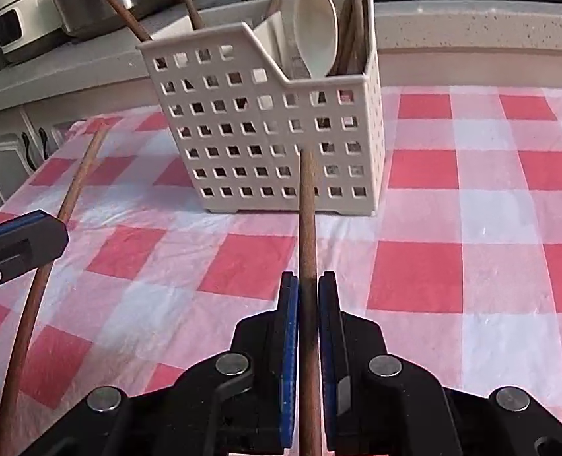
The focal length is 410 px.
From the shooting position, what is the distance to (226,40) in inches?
8.70

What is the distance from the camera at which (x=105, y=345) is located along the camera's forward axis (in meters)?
0.247

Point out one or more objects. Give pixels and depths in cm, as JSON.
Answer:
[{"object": "pale spoon", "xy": [316, 25], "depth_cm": 24.5}, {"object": "cream perforated utensil basket", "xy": [265, 140], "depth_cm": 26.5}]

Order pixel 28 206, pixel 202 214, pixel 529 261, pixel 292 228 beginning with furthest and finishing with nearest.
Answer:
pixel 28 206
pixel 202 214
pixel 292 228
pixel 529 261

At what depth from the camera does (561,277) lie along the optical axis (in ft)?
0.670

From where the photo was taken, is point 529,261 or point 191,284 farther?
point 191,284

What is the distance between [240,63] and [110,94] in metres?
0.428

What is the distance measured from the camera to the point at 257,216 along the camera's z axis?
0.313 m

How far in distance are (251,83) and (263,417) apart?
8.11 inches

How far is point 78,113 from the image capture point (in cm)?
62.0

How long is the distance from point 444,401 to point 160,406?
0.187ft

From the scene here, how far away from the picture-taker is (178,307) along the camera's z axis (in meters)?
0.260

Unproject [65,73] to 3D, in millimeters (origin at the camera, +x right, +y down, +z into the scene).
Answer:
(-347, -234, 547)

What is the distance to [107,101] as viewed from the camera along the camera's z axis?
58.1cm

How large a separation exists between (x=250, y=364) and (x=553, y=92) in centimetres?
45.4

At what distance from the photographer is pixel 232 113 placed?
0.257m

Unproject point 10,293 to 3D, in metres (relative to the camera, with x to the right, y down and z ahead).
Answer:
(-0.242, 0.064, 0.305)
